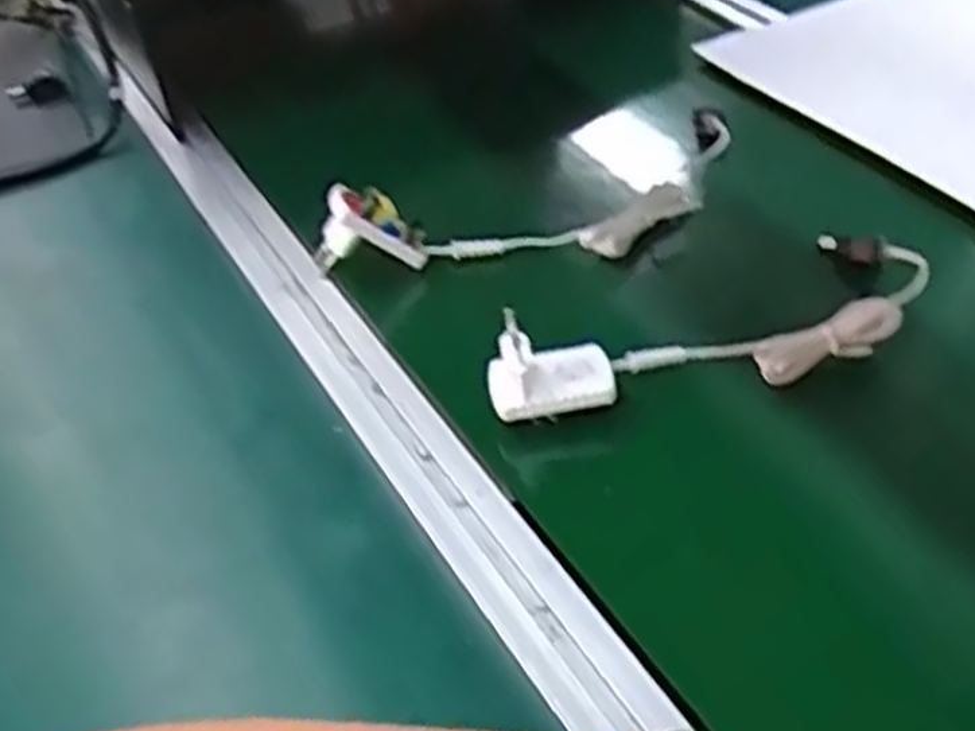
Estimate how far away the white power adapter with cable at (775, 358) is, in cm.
55.0
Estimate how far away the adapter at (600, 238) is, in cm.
65.0
